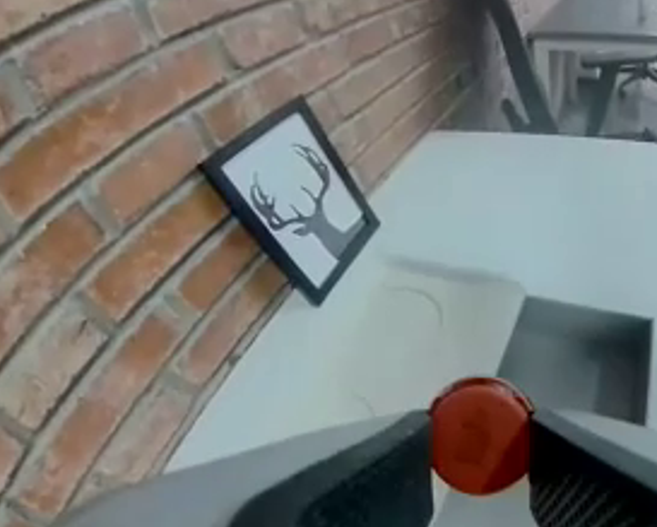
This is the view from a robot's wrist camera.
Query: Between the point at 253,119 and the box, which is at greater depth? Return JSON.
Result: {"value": "point at 253,119"}
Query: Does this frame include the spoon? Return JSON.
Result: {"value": false}
